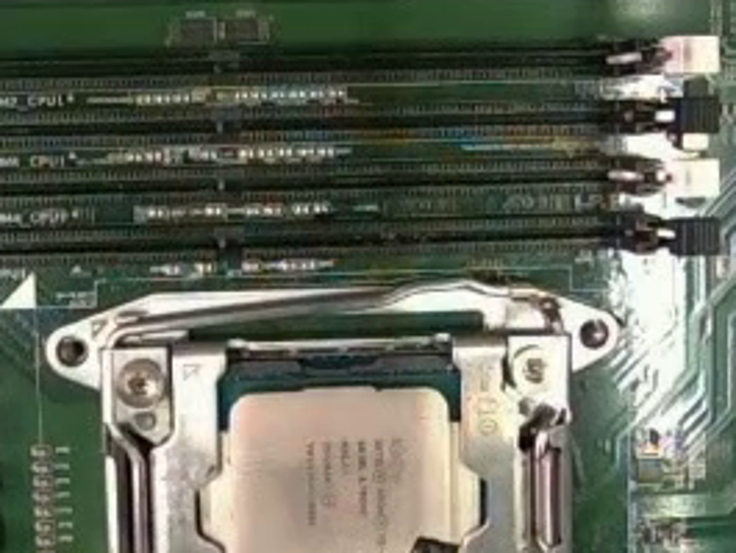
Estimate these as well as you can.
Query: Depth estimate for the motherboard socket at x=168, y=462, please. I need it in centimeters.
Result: About 19.6 cm.
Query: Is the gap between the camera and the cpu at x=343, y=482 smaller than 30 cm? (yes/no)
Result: Yes
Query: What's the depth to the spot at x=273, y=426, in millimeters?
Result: Estimated at 196 mm.
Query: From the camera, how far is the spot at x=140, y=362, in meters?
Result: 0.193 m, roughly.
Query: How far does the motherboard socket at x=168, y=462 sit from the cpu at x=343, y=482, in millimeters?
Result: roughly 31 mm
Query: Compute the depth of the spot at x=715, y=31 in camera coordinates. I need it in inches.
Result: Its depth is about 7.9 in.
